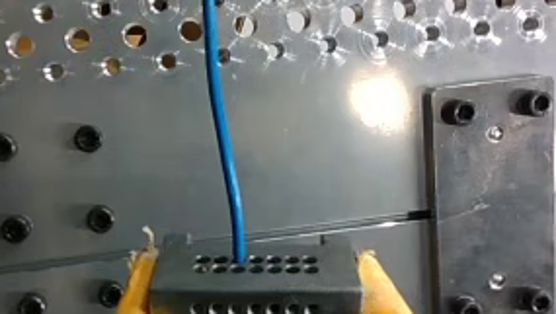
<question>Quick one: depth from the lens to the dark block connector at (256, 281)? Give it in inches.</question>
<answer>The camera is 4.4 in from the dark block connector at (256, 281).</answer>
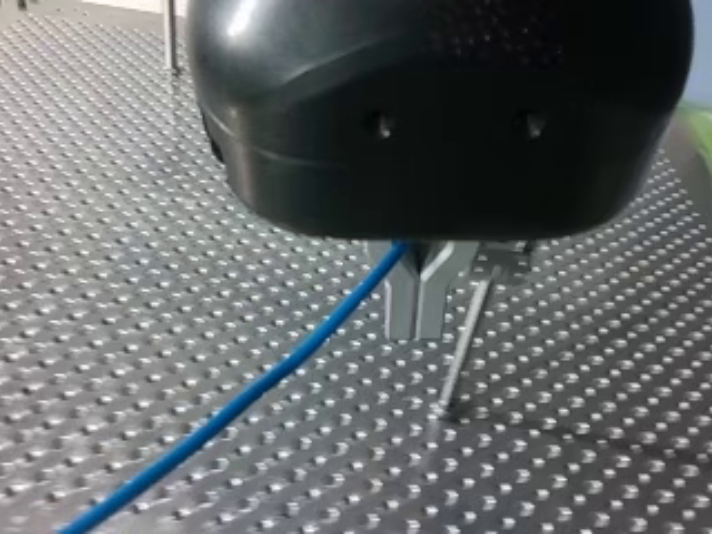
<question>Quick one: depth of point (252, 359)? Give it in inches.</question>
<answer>The camera is 16.2 in from point (252, 359).</answer>
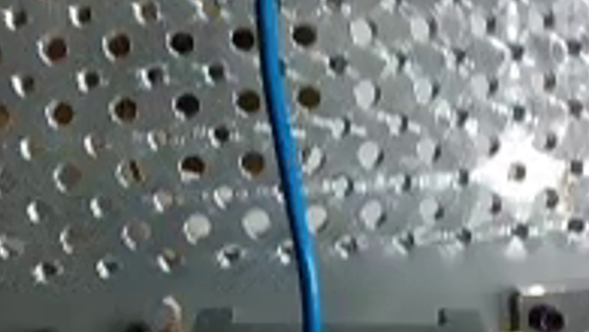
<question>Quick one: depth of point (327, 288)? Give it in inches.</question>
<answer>The camera is 12.1 in from point (327, 288).</answer>
